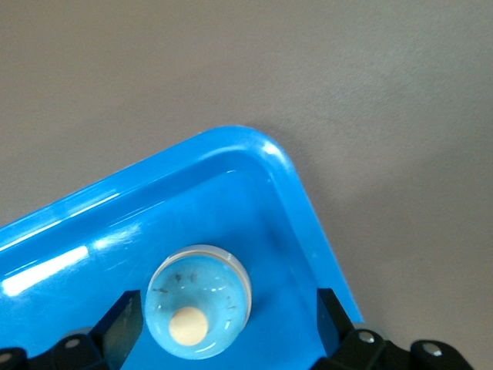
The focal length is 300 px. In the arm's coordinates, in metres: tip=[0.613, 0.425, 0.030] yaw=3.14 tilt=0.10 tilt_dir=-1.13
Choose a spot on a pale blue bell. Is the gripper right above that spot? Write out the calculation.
Pale blue bell: pixel (198, 302)
Spot straight below the gripper: (228, 294)
Offset right in the image ≈ -0.015 m
Offset up in the image ≈ -0.001 m
Image right, in the arm's axes = (cos(yaw), sin(yaw)) = (cos(3.14), sin(3.14)) = (-1.000, 0.002)
Image up, in the arm's axes = (-sin(yaw), cos(yaw)) = (-0.002, -1.000)
Move = offset right · image right + offset up · image up = -0.015 · (-1.000, 0.002) + (-0.001) · (-0.002, -1.000) = (0.015, 0.001) m
Goal = tip + move = (0.613, 0.425) + (0.015, 0.001) = (0.628, 0.426) m
Distance to move = √(0.015² + 0.001²) = 0.015 m
Lined up (within 0.02 m)? 0.015 < 0.02, so yes
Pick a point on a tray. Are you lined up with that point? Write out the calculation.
Tray: pixel (93, 223)
Spot straight below the gripper: (228, 294)
Offset right in the image ≈ -0.082 m
Offset up in the image ≈ 0.038 m
Image right, in the arm's axes = (cos(yaw), sin(yaw)) = (cos(3.14), sin(3.14)) = (-1.000, 0.002)
Image up, in the arm's axes = (-sin(yaw), cos(yaw)) = (-0.002, -1.000)
Move = offset right · image right + offset up · image up = -0.082 · (-1.000, 0.002) + 0.038 · (-0.002, -1.000) = (0.082, -0.038) m
Goal = tip + move = (0.613, 0.425) + (0.082, -0.038) = (0.695, 0.387) m
Distance to move = √(0.082² + (-0.038)²) = 0.090 m
Lined up (within 0.02 m)? 0.090 ≥ 0.02, so no
